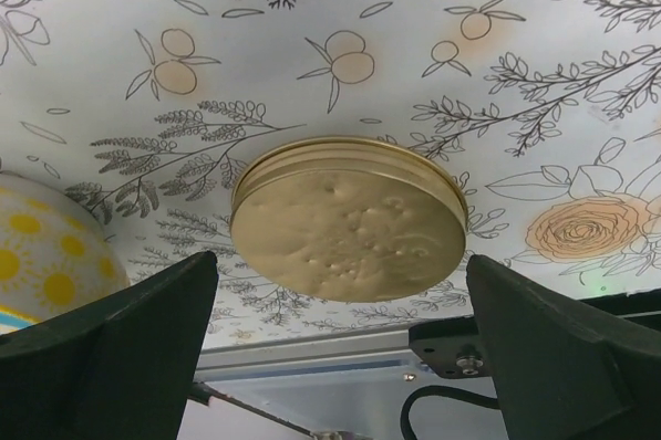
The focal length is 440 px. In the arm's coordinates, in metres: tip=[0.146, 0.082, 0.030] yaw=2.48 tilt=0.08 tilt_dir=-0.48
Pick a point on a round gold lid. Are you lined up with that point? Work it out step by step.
Round gold lid: pixel (349, 222)
Spot straight below the gripper: (343, 247)
Error right in the image ≈ 0.002 m
Error up in the image ≈ 0.014 m
Image right, in the arm's axes = (cos(yaw), sin(yaw)) = (cos(2.48), sin(2.48)) = (-0.789, 0.614)
Image up, in the arm's axes = (-sin(yaw), cos(yaw)) = (-0.614, -0.789)
Move = error right × image right + error up × image up = 0.002 × (-0.789, 0.614) + 0.014 × (-0.614, -0.789) = (-0.010, -0.010) m
Target = tip + move = (0.146, 0.082) + (-0.010, -0.010) = (0.136, 0.072) m
Distance to move = √((-0.010)² + (-0.010)²) = 0.014 m
Lined up (within 0.02 m)? 0.014 < 0.02, so yes
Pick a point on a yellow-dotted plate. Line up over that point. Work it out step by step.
Yellow-dotted plate: pixel (34, 261)
Spot straight below the gripper: (343, 247)
Error right in the image ≈ -0.085 m
Error up in the image ≈ 0.023 m (measured parallel to the ground, though from here the point appears below the landing spot)
Image right, in the arm's axes = (cos(yaw), sin(yaw)) = (cos(2.48), sin(2.48)) = (-0.789, 0.614)
Image up, in the arm's axes = (-sin(yaw), cos(yaw)) = (-0.614, -0.789)
Move = error right × image right + error up × image up = -0.085 × (-0.789, 0.614) + 0.023 × (-0.614, -0.789) = (0.053, -0.070) m
Target = tip + move = (0.146, 0.082) + (0.053, -0.070) = (0.199, 0.012) m
Distance to move = √(0.053² + (-0.070)²) = 0.088 m
Lined up already (within 0.02 m)? 0.088 ≥ 0.02, so no
